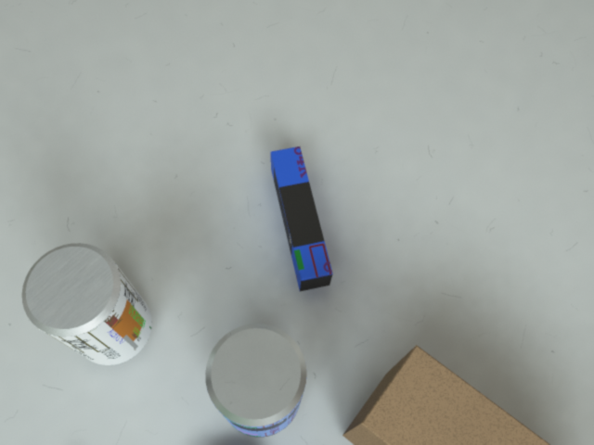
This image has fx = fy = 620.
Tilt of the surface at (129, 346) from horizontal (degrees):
90
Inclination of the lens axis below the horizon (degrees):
68
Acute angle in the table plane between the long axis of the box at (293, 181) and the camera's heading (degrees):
17
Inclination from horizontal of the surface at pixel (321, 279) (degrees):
89
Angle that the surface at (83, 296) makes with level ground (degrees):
0
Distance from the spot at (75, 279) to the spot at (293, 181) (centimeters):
21.0
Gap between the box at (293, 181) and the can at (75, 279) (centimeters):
12.9
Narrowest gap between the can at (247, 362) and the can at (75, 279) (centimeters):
7.3
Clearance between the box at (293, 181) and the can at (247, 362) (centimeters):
6.2
